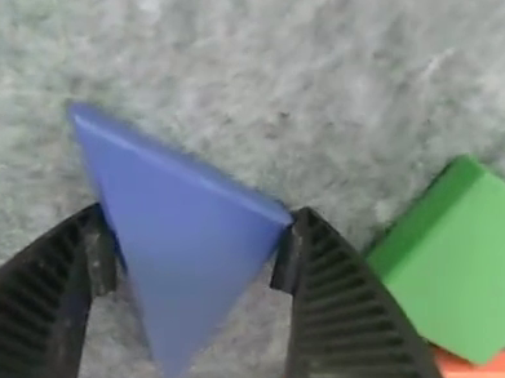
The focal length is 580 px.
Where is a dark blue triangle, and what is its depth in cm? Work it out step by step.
Pixel: (177, 221)
Endpoints: (113, 245), (256, 191)
Apparent span = √((256 - 113)² + (245 - 191)²) = 153 px
Physical span ≈ 2.9 cm
Distance from the camera = focal length × physical span / apparent span = 580 × 2.9 / 153 = 11.0 cm
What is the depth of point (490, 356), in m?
0.122
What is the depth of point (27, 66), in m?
0.102
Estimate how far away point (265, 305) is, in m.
0.127
